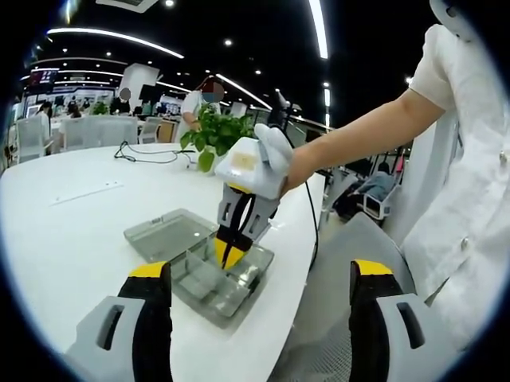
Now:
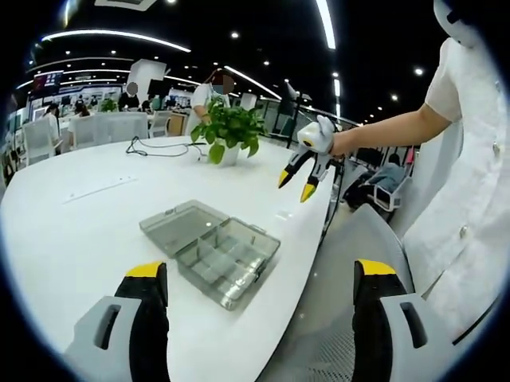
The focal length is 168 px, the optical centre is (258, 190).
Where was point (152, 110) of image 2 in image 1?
[143, 115]
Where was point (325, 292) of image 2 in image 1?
[322, 304]
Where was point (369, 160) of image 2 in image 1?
[358, 169]
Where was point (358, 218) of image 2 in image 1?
[352, 226]
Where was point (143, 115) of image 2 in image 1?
[134, 120]
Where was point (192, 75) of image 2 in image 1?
[184, 82]
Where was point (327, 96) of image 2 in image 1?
[317, 106]
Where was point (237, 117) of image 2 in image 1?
[228, 124]
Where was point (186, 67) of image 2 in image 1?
[178, 73]
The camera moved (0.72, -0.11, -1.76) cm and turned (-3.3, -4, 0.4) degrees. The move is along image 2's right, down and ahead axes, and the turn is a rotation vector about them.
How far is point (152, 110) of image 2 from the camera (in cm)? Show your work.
Same point in image 1: (143, 115)
Lens distortion: too large to triangulate
Depth ≈ 278.2 cm
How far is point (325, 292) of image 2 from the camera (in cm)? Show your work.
Same point in image 1: (322, 304)
Lens distortion: too large to triangulate
Depth ≈ 24.9 cm
